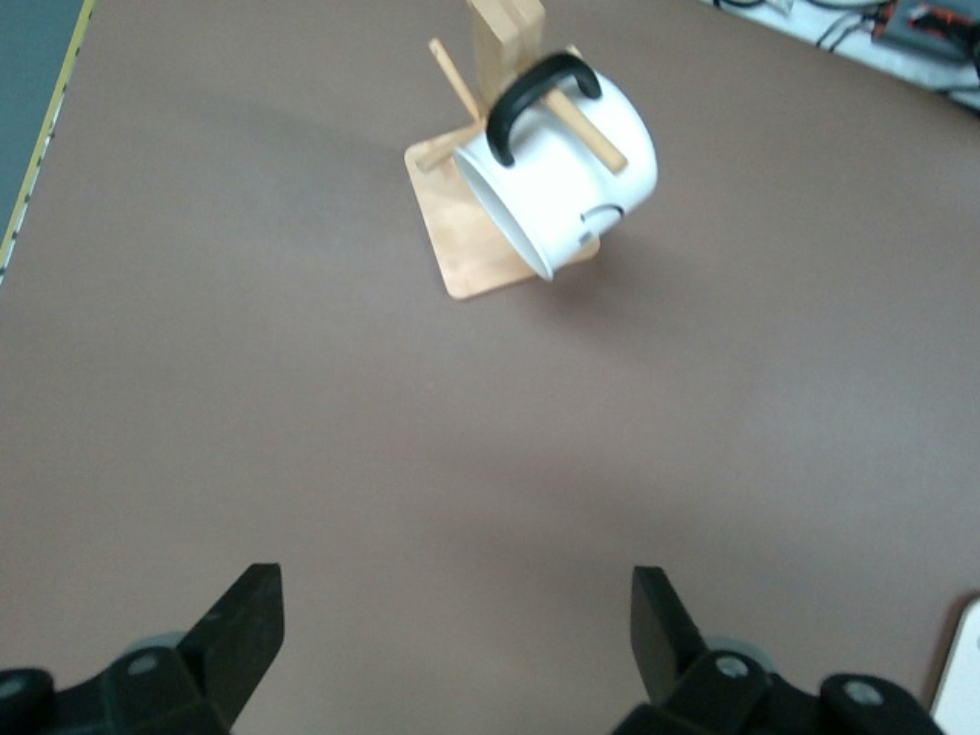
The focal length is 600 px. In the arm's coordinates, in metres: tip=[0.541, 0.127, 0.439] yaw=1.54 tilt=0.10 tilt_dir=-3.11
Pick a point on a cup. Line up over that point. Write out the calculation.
Cup: at (570, 173)
Spot straight below the gripper: (489, 440)
Gap right in the image ≈ 0.053 m
Gap up in the image ≈ 0.171 m
Image right, in the arm's axes = (cos(yaw), sin(yaw)) = (cos(1.54), sin(1.54)) = (0.031, 1.000)
Image up, in the arm's axes = (-sin(yaw), cos(yaw)) = (-1.000, 0.031)
Move = gap right × image right + gap up × image up = 0.053 × (0.031, 1.000) + 0.171 × (-1.000, 0.031) = (-0.169, 0.058) m
Target = tip + move = (0.541, 0.127) + (-0.169, 0.058) = (0.372, 0.185) m
Distance to move = √((-0.169)² + 0.058²) = 0.179 m
Lined up before the move (within 0.02 m)? 0.179 ≥ 0.02, so no
